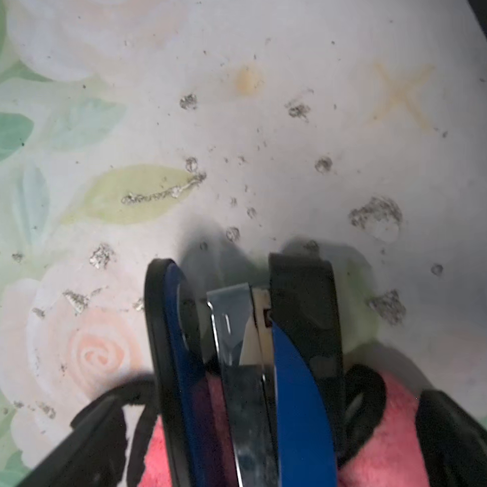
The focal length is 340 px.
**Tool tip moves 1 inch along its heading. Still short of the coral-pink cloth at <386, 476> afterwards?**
nope

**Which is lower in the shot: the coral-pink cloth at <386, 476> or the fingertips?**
the coral-pink cloth at <386, 476>

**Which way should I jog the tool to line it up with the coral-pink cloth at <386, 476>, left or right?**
right

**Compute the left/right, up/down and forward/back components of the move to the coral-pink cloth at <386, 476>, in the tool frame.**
right 4.5 cm, down 5.1 cm and forward 1.0 cm

